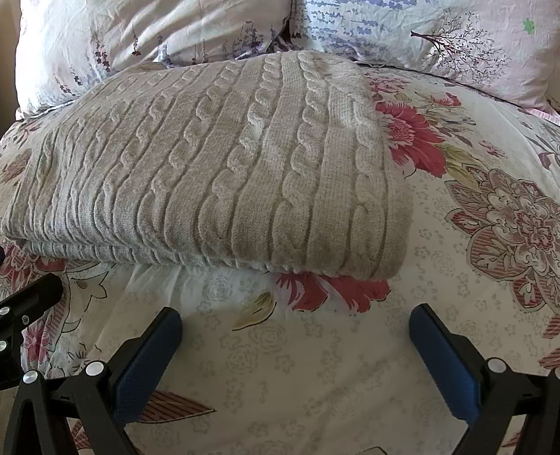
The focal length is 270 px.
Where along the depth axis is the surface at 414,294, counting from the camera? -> Around 4.2 in.
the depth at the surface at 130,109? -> The camera is 5.2 in from the surface at 130,109.
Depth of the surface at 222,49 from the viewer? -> The camera is 10.5 in from the surface at 222,49.
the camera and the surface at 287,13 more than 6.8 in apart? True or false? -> true
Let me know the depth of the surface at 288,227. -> Approximately 3.5 in.
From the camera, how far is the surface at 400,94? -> 9.4 in.
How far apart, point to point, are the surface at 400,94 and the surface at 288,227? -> approx 9.4 in
